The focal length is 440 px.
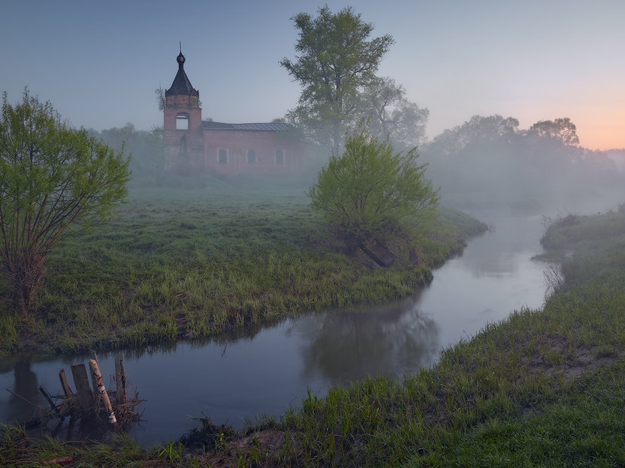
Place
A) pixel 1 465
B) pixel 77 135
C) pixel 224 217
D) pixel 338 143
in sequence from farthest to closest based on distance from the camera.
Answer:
pixel 338 143 > pixel 224 217 > pixel 77 135 > pixel 1 465

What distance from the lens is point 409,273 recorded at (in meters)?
16.6

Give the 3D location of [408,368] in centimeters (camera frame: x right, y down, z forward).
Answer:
(211, 295, 950)

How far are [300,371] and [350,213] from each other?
28.6 ft

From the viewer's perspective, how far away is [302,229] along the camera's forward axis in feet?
63.8

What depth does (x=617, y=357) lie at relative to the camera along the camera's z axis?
7.24m

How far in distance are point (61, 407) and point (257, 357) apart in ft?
13.9

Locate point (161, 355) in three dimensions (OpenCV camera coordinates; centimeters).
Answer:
(-356, 288, 1066)

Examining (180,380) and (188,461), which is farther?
(180,380)

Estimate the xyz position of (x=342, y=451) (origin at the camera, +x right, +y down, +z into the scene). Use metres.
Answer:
(0.43, 3.02, 6.06)

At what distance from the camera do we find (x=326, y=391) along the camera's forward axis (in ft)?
28.2

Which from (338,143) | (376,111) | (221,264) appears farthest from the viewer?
(376,111)

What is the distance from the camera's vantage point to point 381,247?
703 inches

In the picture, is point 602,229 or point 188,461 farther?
point 602,229

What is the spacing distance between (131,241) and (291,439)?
11.4 metres

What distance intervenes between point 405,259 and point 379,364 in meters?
8.80

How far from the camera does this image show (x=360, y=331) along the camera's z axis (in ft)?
39.4

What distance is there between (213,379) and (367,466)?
4.68 metres

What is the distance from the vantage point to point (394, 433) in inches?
239

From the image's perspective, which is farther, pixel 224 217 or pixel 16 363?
pixel 224 217

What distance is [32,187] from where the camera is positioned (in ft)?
35.0

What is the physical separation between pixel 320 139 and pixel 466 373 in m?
36.9

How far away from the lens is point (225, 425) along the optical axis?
7.12 m
